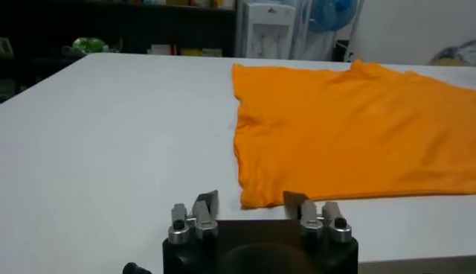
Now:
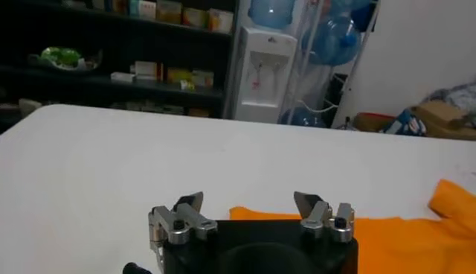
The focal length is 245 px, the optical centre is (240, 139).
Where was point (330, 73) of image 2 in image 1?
[333, 40]
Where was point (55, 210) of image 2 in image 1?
[112, 91]
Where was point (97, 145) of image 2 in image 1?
[131, 69]
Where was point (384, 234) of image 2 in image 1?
[329, 101]
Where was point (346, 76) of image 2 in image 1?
[348, 41]
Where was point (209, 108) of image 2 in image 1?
hidden
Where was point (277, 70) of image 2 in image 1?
[278, 39]
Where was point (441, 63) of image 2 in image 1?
[448, 20]
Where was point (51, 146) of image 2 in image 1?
[102, 70]
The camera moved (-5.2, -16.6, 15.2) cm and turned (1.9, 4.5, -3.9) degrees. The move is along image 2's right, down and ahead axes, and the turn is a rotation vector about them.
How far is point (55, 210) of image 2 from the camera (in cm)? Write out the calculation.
Match in image 1: (112, 91)
Lens distortion: small
Without the rotation = (112, 91) rotated by (-1.9, -4.5, 3.9) degrees = (91, 88)
Disparity in y = 88 − 210 = -122 px
Pixels from centre = 88 − 139 = -51 px
Depth = (focal length × move down − pixels from centre × move ahead) ÷ disparity = (245 × (-16.6) − (-51) × 15.2) ÷ (-122) = (-4067 − (-775.2)) ÷ (-122) = -3291.8 ÷ (-122) = 27.0 cm
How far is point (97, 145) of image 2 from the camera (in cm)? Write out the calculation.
Match in image 1: (131, 69)
Lens distortion: small
Without the rotation = (131, 69) rotated by (-1.9, -4.5, 3.9) degrees = (113, 67)
Disparity in y = 67 − 145 = -78 px
Pixels from centre = 67 − 139 = -72 px
Depth = (focal length × move down − pixels from centre × move ahead) ÷ disparity = (245 × (-16.6) − (-72) × 15.2) ÷ (-78) = (-4067 − (-1094.4)) ÷ (-78) = -2972.6 ÷ (-78) = 38.1 cm
